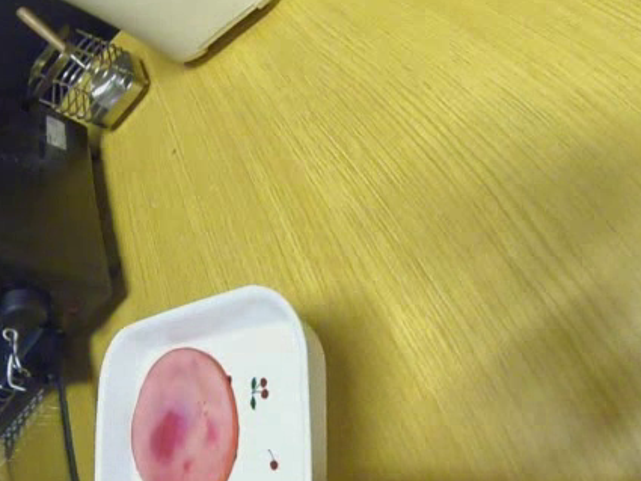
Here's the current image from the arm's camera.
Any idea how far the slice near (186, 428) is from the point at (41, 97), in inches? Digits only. 16.9
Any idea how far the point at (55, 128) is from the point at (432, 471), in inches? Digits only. 17.8
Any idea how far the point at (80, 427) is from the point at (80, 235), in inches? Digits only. 7.3
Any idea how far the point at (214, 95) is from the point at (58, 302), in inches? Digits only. 8.4
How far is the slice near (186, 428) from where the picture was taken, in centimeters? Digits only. 19.5
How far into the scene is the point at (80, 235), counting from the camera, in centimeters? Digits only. 34.9
